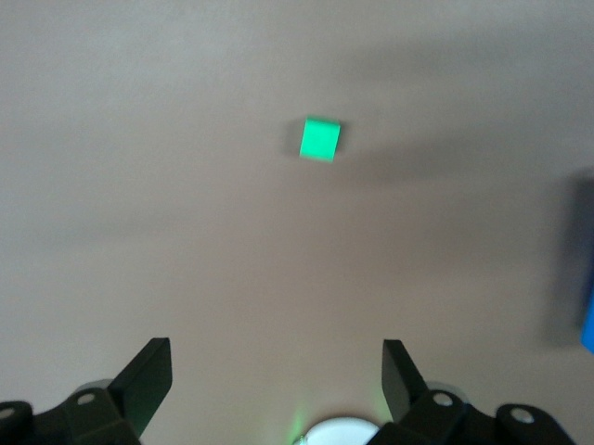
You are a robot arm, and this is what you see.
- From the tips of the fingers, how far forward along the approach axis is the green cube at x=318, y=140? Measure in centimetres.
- 22.4 cm
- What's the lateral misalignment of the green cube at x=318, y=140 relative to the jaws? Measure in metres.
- right by 0.030 m
